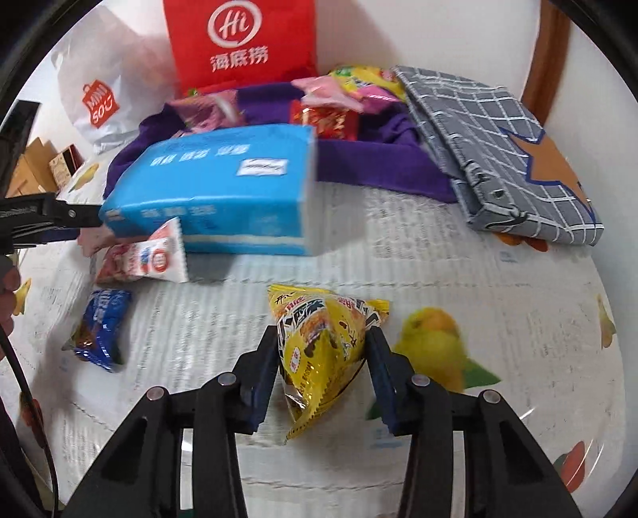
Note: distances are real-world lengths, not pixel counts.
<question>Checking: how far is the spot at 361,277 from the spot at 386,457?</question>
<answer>It's about 10.9cm.</answer>
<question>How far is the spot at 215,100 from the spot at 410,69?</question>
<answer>32.3cm or so.</answer>
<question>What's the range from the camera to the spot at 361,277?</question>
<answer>The camera is 15.4cm from the spot at 361,277.</answer>
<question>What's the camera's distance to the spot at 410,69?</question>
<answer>About 28.6cm from the camera.</answer>
